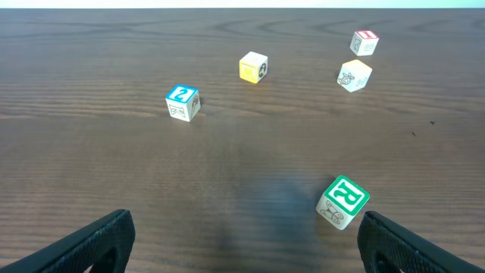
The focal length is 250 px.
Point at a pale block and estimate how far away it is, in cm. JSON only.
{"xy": [183, 98], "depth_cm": 28.6}
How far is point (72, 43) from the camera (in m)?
0.43
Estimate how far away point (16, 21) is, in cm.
49.1
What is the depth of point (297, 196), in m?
0.24
